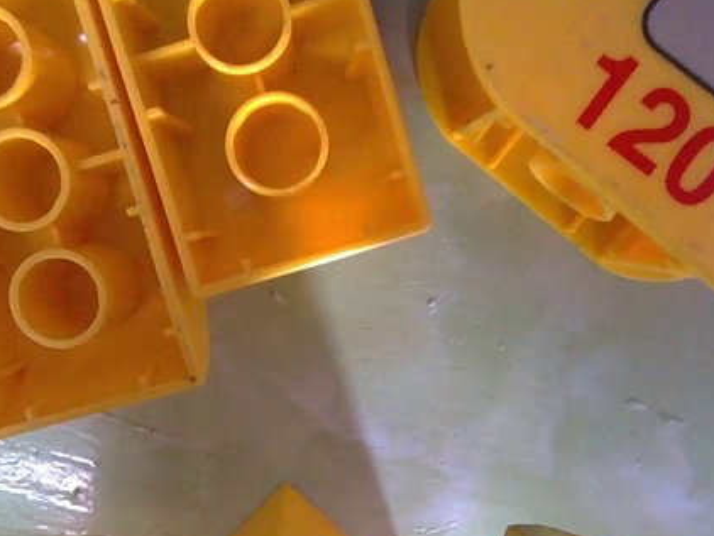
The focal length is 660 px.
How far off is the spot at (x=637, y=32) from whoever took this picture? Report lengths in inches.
3.0 in
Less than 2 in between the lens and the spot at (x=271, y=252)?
nope
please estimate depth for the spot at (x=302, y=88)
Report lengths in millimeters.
90 mm
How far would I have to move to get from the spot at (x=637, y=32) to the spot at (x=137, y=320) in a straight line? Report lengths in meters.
0.071 m
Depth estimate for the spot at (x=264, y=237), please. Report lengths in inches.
3.4 in
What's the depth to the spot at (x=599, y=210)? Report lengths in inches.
3.7 in
